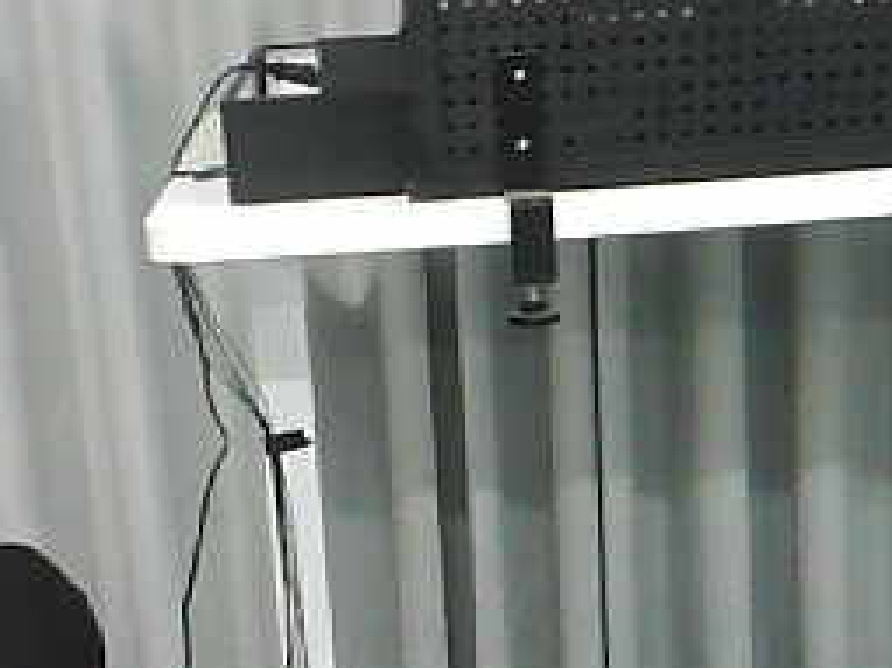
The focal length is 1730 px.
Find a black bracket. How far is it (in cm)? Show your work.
Pixel: (526, 176)
Opposite edges: (516, 53), (536, 325)
Apparent size = sqrt((536 - 516)^2 + (325 - 53)^2) = 273 px
Real size ≈ 17.6 cm
Depth = focal length * real size / apparent size = 1730 * 17.6 / 273 = 111.5 cm
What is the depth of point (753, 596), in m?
2.001
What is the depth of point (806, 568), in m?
1.958
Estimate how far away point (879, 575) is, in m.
2.000
